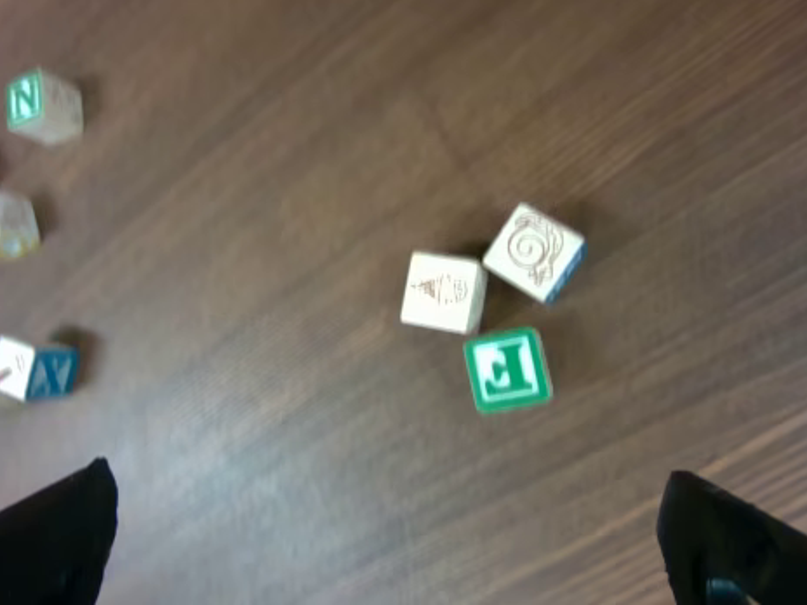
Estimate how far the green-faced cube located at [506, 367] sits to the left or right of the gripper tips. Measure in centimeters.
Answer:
It's 4.7 cm right.
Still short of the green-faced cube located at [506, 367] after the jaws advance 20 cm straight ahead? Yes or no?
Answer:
No
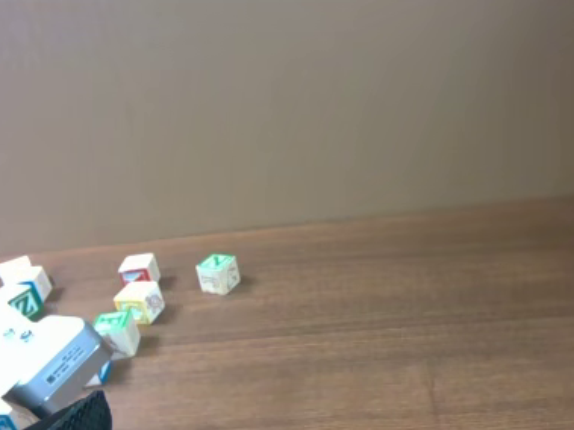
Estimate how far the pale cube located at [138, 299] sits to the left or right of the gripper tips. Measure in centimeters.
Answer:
It's 19.3 cm left.
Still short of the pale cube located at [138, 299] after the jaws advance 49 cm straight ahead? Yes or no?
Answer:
No
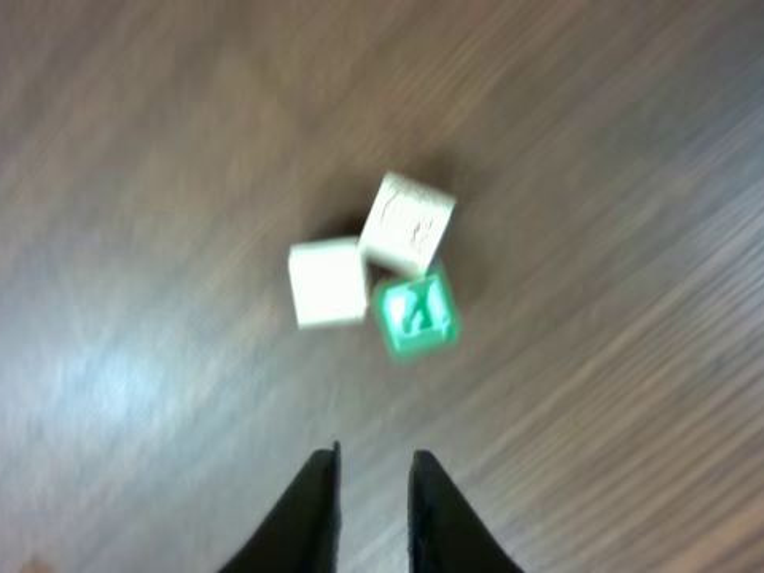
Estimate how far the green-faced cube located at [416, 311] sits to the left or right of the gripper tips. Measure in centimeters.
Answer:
It's 1.7 cm right.
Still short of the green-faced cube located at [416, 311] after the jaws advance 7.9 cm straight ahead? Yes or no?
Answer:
Yes
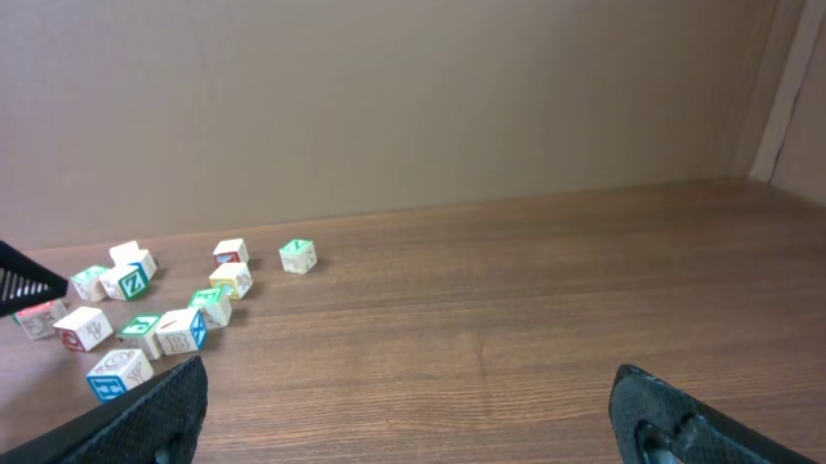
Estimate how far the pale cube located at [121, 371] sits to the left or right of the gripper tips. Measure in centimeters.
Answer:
It's 22.9 cm left.
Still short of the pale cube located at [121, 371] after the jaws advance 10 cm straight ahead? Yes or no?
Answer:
Yes
